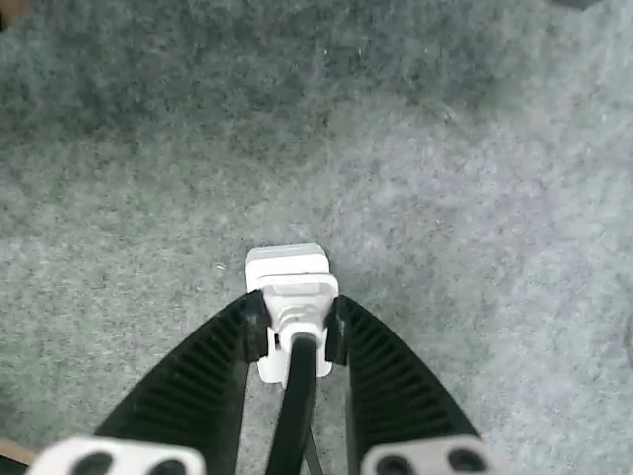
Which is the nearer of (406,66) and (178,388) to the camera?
(178,388)

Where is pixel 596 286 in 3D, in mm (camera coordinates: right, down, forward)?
(144, 27, 227)

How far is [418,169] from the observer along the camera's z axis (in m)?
0.19

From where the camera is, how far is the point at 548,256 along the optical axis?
21.6 centimetres

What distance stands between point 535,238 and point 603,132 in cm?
5.6

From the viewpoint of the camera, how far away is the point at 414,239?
0.20 meters

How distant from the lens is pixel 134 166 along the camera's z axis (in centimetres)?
16.4

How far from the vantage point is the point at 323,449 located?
0.22 m

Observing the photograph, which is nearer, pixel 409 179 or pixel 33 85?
pixel 33 85

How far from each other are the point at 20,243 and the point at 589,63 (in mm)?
241

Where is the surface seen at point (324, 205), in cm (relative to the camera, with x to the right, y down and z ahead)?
(0.5, -1.2, 18.4)

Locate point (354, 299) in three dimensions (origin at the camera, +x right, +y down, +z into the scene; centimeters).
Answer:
(1.9, 2.9, 19.8)

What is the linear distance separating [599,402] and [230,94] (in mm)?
254

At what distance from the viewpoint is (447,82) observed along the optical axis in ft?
0.60

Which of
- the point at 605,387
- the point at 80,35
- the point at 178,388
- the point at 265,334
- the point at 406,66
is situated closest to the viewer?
the point at 178,388

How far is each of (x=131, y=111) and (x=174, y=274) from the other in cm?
6.3

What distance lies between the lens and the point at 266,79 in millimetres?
166

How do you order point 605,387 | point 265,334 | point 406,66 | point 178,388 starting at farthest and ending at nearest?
point 605,387 > point 406,66 > point 265,334 > point 178,388

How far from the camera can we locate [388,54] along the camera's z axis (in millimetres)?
174

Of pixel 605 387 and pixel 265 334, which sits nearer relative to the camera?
pixel 265 334

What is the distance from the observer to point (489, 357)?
0.736 ft

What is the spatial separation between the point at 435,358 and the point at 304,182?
0.11 m

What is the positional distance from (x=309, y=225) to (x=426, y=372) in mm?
98
